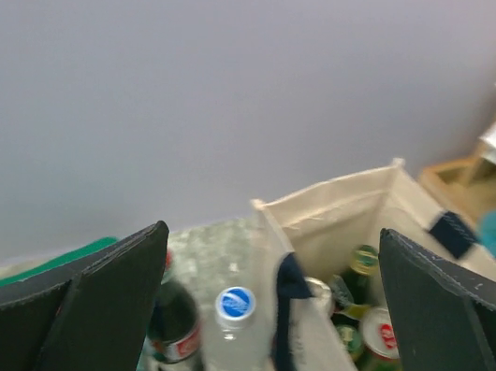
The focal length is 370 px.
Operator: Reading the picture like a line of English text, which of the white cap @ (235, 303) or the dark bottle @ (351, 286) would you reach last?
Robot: the dark bottle
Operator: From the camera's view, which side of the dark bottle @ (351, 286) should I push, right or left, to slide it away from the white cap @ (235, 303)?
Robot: left
